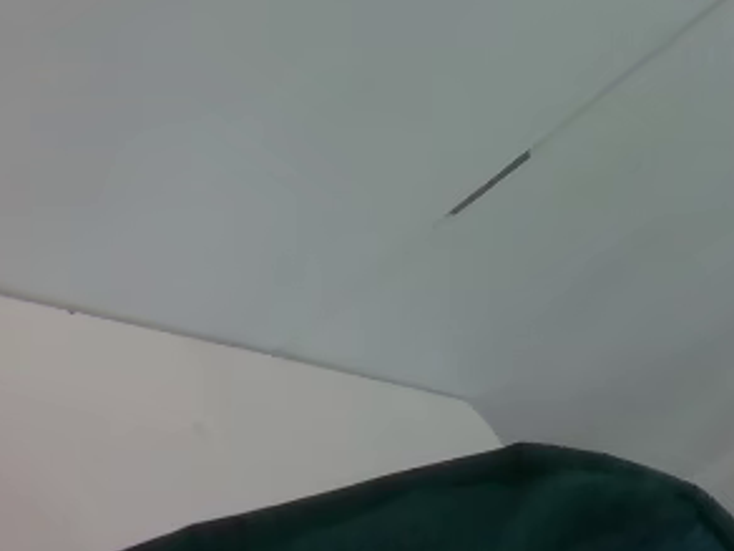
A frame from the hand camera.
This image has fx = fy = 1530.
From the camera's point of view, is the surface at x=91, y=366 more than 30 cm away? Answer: Yes
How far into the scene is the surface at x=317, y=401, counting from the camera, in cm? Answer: 70 cm, roughly.
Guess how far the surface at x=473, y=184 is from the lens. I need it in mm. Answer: Approximately 629 mm.
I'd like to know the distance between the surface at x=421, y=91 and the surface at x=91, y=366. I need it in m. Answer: ~0.15 m
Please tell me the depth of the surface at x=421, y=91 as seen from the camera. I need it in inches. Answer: Around 21 in.
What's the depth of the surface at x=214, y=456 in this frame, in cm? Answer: Around 59 cm.
